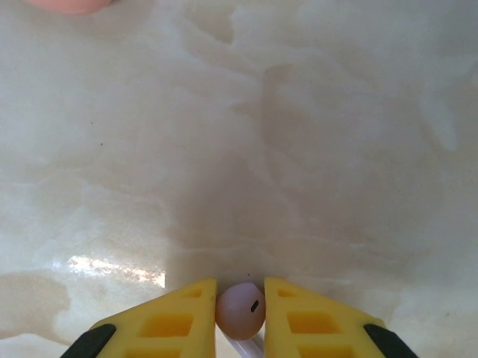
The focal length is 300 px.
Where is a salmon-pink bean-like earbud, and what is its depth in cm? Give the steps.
Pixel: (241, 305)
Endpoints: (240, 283), (240, 339)
Apparent size = 339 − 283 = 56 px
Actual size ≈ 1.6 cm
Depth = focal length × actual size / apparent size = 300 × 1.6 / 56 = 8.6 cm
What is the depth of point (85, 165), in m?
0.09
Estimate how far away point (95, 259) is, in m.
0.09
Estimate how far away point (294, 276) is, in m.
0.09
